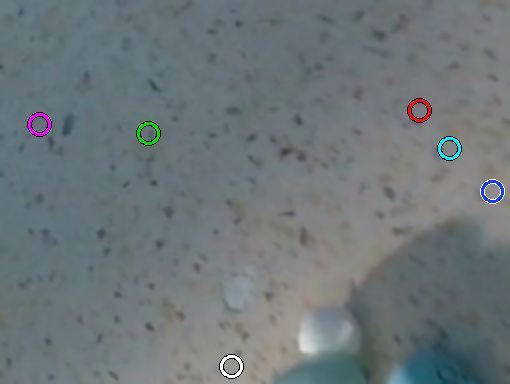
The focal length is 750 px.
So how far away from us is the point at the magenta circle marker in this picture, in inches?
7.9 in.
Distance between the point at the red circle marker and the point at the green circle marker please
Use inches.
2.6 in.
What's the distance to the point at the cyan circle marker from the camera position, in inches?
5.7 in.
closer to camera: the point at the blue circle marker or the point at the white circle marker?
The point at the blue circle marker.
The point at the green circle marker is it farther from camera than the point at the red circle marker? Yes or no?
Yes.
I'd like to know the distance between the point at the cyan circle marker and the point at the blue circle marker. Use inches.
0.5 in.
